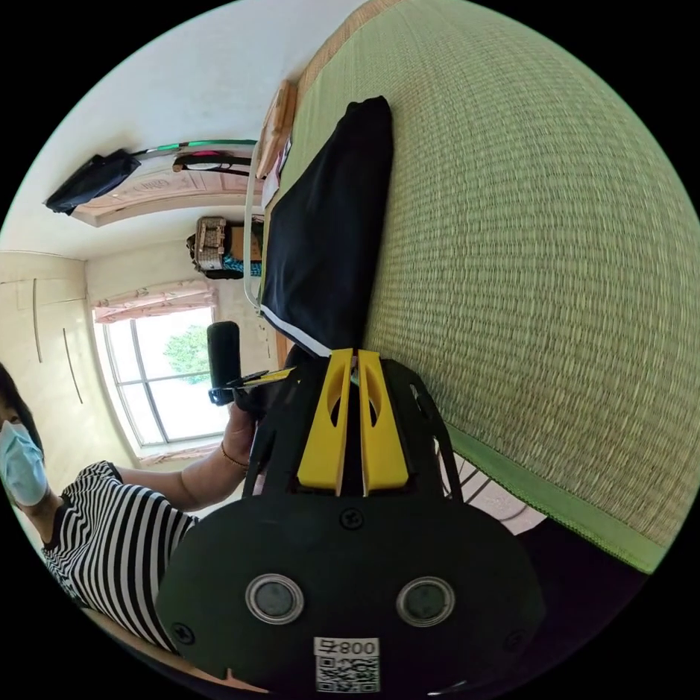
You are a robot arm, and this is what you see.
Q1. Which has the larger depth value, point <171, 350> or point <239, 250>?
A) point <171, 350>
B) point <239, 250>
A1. A)

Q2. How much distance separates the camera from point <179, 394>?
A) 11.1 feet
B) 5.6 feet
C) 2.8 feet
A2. A)

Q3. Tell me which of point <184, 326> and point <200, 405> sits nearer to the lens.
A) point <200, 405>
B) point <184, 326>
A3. B)

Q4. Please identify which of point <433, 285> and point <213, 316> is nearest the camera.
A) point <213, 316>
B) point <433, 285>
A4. B)

